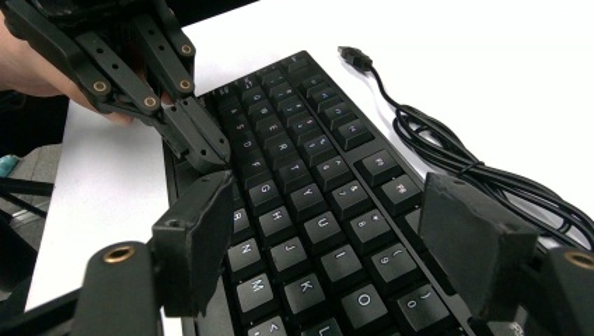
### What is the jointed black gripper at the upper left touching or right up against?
A black keyboard

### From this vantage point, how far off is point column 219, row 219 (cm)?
8.2 centimetres.

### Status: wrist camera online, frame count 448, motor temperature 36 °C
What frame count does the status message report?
448 frames

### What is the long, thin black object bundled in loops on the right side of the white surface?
It is a coiled cable.

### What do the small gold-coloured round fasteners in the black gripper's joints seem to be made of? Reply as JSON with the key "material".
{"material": "metal"}

